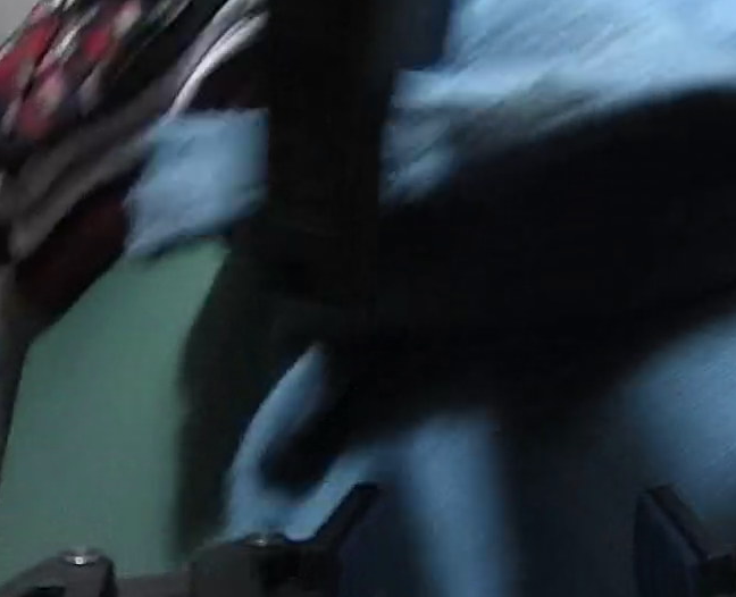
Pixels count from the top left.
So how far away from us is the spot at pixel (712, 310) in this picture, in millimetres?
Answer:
Approximately 181 mm
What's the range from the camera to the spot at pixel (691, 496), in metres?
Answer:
Approximately 0.155 m
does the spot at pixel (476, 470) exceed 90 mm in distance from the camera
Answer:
Yes
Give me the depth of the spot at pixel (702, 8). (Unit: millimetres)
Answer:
Approximately 254 mm
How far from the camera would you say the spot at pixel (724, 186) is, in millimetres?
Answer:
Approximately 173 mm
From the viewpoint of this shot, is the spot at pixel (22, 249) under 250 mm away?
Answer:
No
